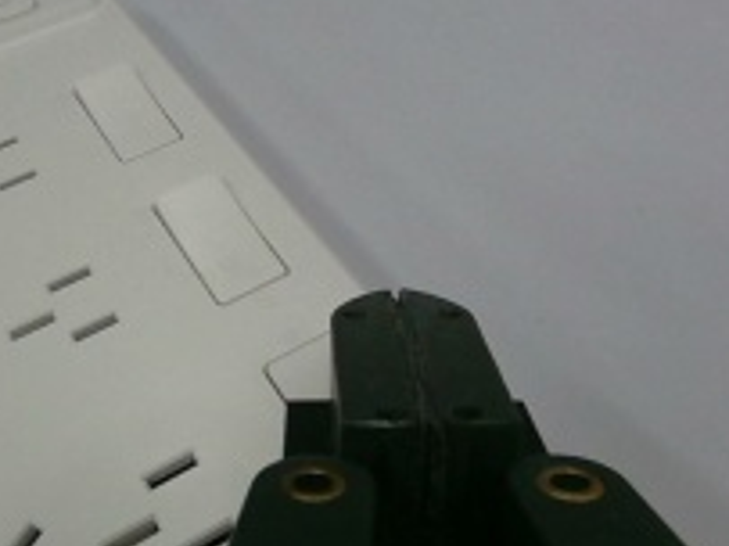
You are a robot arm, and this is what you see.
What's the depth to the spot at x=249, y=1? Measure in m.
Roughly 0.238 m.

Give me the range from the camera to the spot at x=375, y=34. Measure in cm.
Roughly 22.5 cm.

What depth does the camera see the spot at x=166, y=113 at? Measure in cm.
Roughly 16.4 cm.

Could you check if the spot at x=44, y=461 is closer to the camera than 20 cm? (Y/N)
Y.

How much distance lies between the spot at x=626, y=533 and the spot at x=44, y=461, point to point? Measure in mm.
Roughly 85 mm.

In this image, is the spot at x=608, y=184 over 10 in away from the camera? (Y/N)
N.

